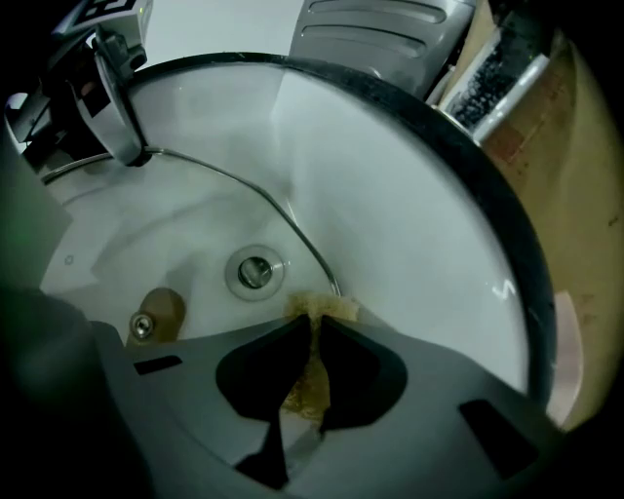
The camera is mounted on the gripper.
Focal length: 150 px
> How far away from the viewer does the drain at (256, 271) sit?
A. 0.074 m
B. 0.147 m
B.
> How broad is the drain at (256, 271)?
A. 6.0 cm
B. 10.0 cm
A.
